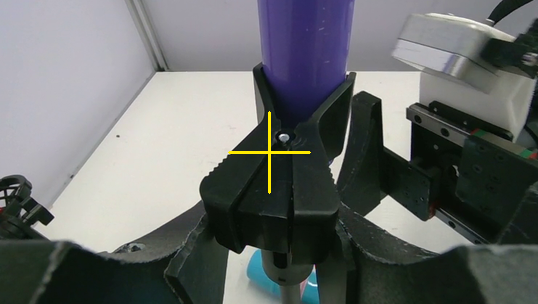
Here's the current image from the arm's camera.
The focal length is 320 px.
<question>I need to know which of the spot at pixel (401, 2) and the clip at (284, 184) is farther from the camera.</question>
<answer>the spot at pixel (401, 2)</answer>
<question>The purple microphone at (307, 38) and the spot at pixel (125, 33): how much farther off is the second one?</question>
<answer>58.0 centimeters</answer>
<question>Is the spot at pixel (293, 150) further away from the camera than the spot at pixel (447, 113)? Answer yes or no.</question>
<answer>no</answer>
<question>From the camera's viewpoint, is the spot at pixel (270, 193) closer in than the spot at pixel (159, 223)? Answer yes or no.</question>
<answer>yes</answer>
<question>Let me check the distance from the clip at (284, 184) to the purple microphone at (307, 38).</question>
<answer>5.2 centimeters</answer>
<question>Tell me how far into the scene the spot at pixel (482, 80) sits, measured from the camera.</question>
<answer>14.5 centimeters</answer>
